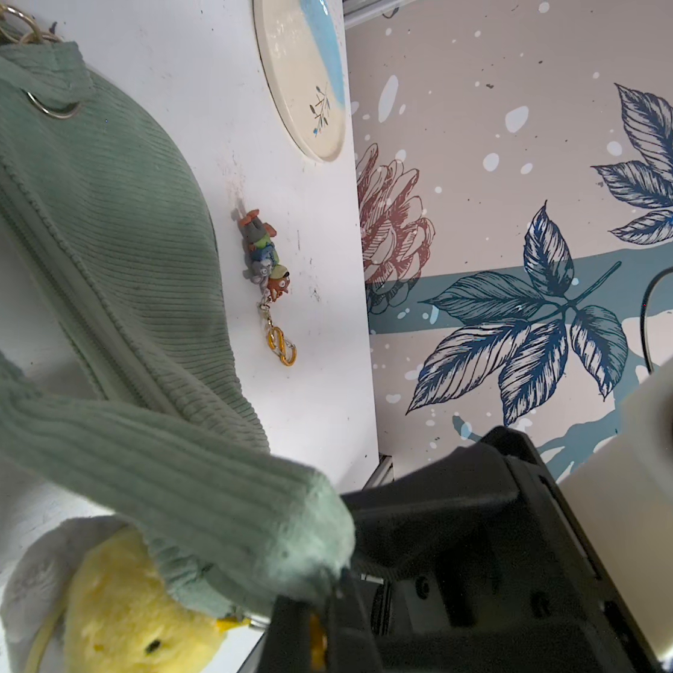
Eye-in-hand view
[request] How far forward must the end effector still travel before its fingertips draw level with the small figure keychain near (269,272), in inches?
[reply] 12.0 inches
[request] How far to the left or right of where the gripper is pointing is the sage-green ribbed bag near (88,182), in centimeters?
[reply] Left 12.3 centimeters
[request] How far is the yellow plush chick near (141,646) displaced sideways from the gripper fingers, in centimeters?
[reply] Left 5.7 centimeters
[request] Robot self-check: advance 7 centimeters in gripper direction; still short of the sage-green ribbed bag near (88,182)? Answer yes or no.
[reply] Yes
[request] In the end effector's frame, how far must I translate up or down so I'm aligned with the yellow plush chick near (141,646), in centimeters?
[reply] Down 4.8 centimeters
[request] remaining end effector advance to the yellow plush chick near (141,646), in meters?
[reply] 0.014 meters
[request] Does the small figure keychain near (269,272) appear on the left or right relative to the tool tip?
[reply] Left
